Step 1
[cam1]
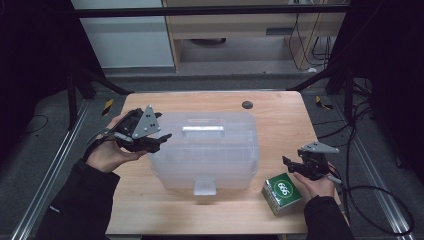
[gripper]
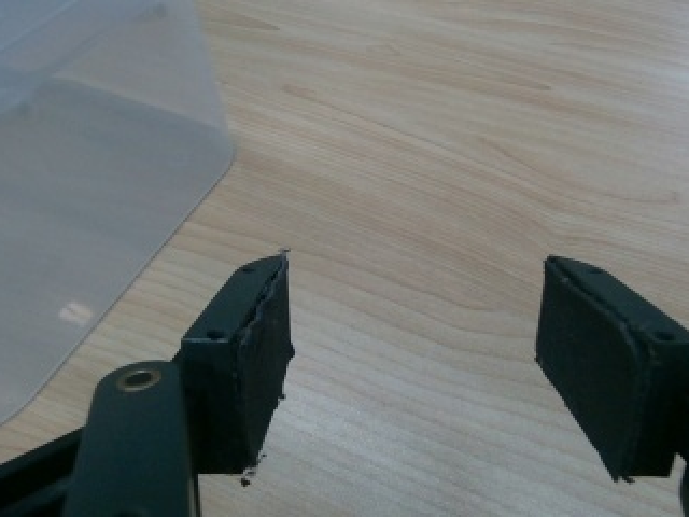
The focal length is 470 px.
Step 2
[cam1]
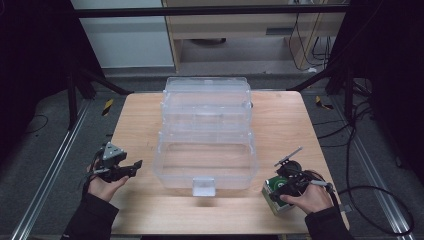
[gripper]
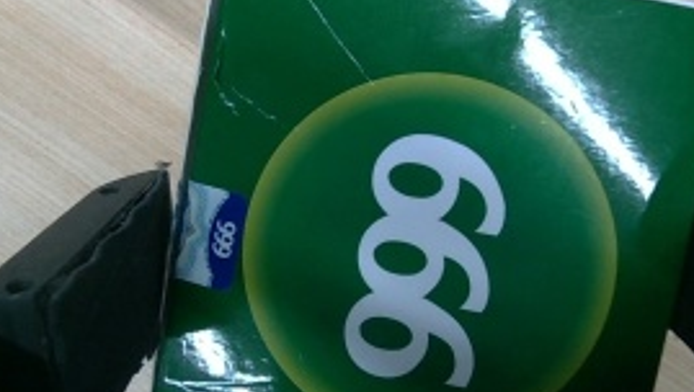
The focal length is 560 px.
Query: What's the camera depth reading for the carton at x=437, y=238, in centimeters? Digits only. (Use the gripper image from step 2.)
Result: 7.3
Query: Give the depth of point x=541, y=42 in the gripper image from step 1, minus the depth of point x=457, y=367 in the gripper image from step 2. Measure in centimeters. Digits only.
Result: 21.2
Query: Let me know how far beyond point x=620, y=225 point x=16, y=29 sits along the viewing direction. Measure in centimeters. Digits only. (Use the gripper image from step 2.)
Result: 9.1
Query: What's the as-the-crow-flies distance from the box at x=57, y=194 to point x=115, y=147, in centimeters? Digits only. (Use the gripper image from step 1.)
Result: 2.6
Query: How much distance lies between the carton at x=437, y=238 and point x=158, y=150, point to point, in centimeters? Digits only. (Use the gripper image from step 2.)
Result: 11.2
